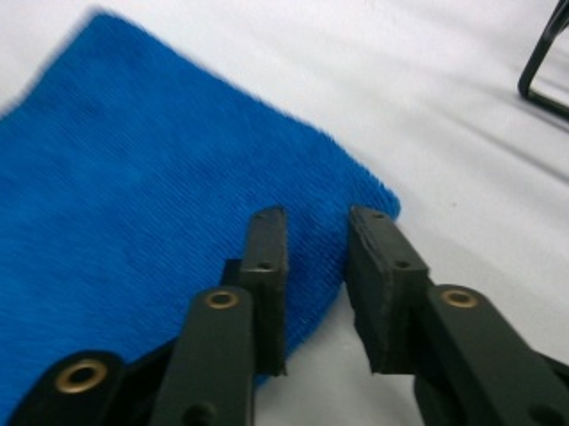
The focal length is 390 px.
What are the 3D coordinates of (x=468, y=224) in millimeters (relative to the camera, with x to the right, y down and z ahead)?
(61, 4, 129)

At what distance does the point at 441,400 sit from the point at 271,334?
0.102ft

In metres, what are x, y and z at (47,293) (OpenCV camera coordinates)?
(-0.071, 0.024, 0.114)

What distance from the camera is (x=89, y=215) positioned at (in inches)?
5.16

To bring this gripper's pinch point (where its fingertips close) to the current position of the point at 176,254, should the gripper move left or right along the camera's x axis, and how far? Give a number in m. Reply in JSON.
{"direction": "left", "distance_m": 0.040}

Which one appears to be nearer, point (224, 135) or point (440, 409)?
point (440, 409)

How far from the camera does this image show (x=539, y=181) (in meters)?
0.13

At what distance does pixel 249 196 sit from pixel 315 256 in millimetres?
32

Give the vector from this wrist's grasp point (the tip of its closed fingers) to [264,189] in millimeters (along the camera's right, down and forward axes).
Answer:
(-14, -14, 7)

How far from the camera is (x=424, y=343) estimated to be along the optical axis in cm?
6.8

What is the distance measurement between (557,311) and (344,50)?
0.13 m

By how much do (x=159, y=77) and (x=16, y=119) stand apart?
6.5 centimetres

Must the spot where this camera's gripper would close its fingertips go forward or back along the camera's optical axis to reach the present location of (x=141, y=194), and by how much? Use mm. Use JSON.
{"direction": "forward", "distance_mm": 19}

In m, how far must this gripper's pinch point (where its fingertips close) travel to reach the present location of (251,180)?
0.03

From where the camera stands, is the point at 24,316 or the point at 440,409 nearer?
the point at 440,409

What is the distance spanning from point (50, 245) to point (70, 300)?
1.01 inches

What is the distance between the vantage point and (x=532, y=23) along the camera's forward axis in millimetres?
170

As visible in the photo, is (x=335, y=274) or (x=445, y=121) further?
(x=445, y=121)

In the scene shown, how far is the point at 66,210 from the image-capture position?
135mm

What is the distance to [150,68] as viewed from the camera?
16.5 cm

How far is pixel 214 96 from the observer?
153mm

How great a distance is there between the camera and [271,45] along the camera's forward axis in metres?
0.18

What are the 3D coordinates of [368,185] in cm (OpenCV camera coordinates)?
(2.4, -0.8, 11.2)

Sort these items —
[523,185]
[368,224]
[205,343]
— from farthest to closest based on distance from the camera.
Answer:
[523,185]
[368,224]
[205,343]

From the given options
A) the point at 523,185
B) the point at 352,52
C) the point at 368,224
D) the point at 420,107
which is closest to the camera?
the point at 368,224

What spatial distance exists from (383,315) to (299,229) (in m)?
0.04

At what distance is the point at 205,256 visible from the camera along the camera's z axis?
0.365ft
